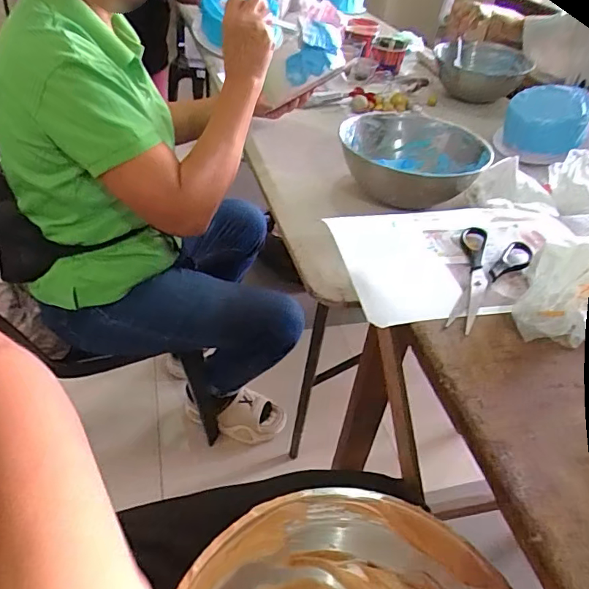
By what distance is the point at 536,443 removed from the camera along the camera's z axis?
0.331m

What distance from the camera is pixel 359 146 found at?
2.867 ft

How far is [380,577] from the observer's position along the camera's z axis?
0.364 metres

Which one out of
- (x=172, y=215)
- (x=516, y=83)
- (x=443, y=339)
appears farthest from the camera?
(x=516, y=83)

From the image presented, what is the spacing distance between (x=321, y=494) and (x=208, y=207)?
486 mm

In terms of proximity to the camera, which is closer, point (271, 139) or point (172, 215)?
point (172, 215)

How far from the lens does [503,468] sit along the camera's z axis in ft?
1.039

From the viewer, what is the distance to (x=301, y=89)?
33.97 inches

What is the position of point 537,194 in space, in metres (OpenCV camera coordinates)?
(0.391, -0.161, 0.773)

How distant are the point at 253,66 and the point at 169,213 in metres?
0.263

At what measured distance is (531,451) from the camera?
12.82 inches

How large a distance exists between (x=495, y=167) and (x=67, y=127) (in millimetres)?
648

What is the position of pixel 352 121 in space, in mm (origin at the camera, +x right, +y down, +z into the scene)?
(102, -303, 843)

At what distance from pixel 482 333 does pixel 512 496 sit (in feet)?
0.471

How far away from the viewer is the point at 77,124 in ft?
2.081

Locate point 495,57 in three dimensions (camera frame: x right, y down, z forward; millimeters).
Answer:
(522, -615, 1245)

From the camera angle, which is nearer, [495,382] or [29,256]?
[495,382]

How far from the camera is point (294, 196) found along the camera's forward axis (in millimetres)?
858

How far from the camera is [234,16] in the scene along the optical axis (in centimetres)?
69.5

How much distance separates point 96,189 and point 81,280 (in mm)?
169

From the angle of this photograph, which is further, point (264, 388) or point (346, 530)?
point (264, 388)

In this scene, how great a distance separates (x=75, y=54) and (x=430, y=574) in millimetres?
688

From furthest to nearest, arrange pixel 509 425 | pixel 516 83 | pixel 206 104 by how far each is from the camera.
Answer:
pixel 516 83
pixel 206 104
pixel 509 425
